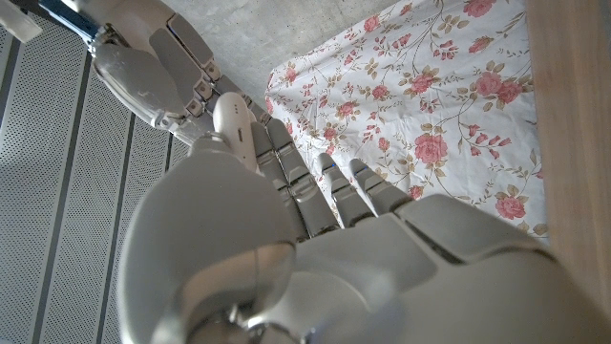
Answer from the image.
real distance the spot at 310,113 to the spot at 456,183: 55.4 cm.
3D dist the spot at 388,111 to the spot at 391,74: 12.4 cm.
more remote of the spot at 416,163 and the spot at 372,32: The spot at 372,32.
the spot at 388,111 depth (from camera): 69.3 cm.
3D dist the spot at 416,163 to the spot at 209,65: 59.0 cm.
further back: the spot at 209,65 or the spot at 456,183: The spot at 456,183.
far object the spot at 310,113 vs the spot at 391,74: The spot at 310,113.
